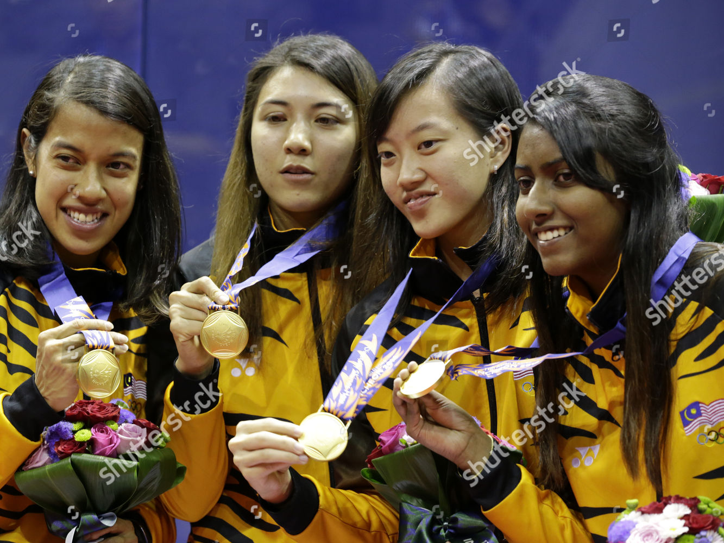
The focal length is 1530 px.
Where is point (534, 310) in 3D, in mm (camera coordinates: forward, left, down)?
(3962, -447, 102)

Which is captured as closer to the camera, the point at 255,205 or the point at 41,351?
the point at 41,351

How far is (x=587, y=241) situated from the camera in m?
3.64

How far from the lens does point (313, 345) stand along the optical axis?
4698 mm

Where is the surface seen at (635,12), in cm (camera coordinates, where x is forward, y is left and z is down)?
(594, -106, -100)

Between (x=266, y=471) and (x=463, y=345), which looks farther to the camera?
(x=463, y=345)

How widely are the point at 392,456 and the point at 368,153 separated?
47.9 inches

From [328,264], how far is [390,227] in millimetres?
334

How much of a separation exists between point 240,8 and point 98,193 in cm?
239

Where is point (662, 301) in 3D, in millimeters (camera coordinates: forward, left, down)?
(3501, -686, 68)

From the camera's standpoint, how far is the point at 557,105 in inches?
145

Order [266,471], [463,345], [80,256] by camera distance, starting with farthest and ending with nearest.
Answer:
[80,256] → [463,345] → [266,471]

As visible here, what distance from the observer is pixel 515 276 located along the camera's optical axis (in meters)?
4.14

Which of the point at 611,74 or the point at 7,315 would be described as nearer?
the point at 7,315

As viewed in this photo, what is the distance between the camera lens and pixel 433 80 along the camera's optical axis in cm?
435

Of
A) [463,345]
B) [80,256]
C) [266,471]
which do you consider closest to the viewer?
[266,471]

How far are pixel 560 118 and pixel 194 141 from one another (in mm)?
3767

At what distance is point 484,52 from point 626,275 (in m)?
1.27

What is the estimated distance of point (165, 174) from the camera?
17.5 ft

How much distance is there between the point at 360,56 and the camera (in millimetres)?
5160

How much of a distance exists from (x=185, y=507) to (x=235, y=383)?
416 mm

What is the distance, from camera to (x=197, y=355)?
174 inches

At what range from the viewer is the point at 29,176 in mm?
5056
